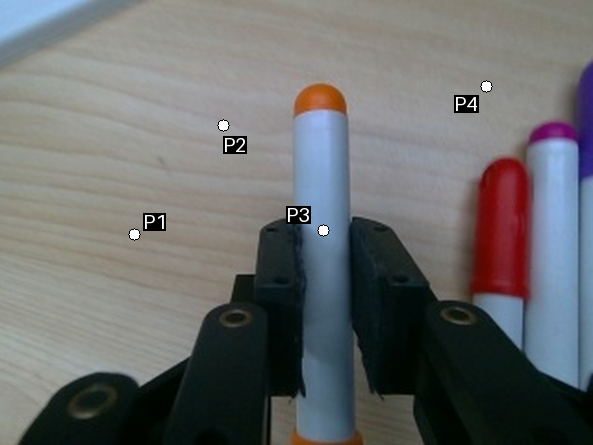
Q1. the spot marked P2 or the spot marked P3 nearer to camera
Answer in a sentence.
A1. The spot marked P3 is the nearer one.

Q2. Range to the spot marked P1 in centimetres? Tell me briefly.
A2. Maybe 15.0 cm.

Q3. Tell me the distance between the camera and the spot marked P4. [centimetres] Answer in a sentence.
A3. The spot marked P4 sits about 15.7 cm away.

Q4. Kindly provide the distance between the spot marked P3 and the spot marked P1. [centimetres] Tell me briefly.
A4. Looks like 8.6 cm.

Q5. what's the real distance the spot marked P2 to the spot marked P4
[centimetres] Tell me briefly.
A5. About 10.4 cm apart.

